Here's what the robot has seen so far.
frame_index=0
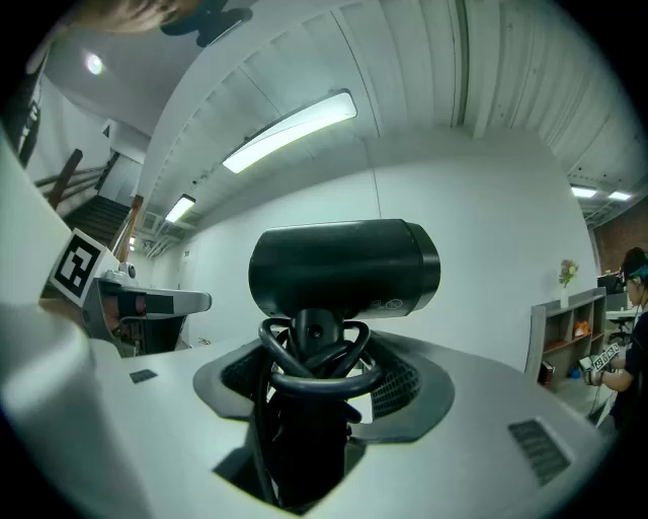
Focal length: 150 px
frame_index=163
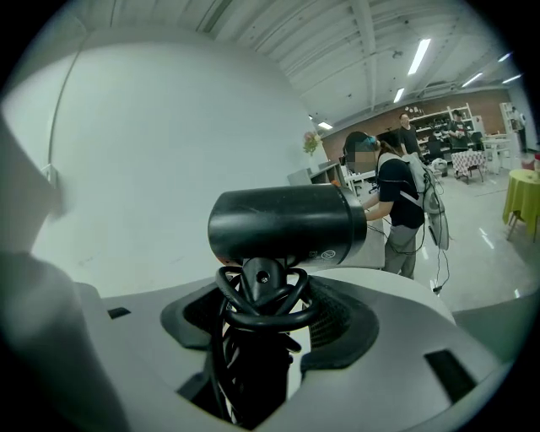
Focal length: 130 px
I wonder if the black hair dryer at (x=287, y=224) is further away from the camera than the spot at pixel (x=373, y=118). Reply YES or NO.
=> NO.
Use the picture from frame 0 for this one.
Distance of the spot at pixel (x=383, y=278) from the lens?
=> 9.2 cm.
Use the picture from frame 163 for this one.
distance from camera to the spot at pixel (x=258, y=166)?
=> 62.0 cm.
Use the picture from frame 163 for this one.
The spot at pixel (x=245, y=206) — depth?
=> 10.2 cm.
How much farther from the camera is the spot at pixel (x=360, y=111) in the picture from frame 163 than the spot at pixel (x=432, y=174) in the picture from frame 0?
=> 251.1 cm.
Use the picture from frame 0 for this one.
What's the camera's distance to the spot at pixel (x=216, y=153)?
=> 132.1 cm.
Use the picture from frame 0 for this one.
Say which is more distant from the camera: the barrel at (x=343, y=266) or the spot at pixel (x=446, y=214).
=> The spot at pixel (x=446, y=214).
